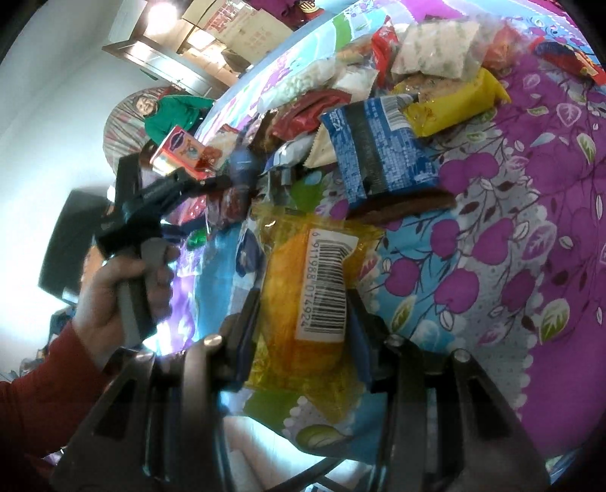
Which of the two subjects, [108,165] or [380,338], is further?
[108,165]

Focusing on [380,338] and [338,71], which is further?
[338,71]

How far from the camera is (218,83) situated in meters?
2.465

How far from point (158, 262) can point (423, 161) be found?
0.818 ft

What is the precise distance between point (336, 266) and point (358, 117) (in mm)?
105

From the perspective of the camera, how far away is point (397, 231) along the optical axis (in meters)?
0.146

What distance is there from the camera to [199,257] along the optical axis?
0.319 metres

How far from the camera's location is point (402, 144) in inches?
5.16

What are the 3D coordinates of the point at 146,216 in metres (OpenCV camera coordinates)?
(-0.153, -0.025, 0.199)

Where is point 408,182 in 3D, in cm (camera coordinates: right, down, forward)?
(6.9, -3.6, 13.0)

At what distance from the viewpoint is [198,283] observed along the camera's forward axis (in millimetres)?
289

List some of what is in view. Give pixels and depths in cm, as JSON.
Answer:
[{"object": "blue packet", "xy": [379, 151], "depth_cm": 14.0}, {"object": "yellow packet", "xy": [299, 288], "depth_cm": 11.6}]

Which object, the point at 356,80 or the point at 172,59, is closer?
the point at 356,80

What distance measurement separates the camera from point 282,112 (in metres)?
0.225

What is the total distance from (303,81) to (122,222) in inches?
9.27

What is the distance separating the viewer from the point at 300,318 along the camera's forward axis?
11.0 centimetres

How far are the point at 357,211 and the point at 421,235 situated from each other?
4.8 cm

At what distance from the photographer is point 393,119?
13.3cm
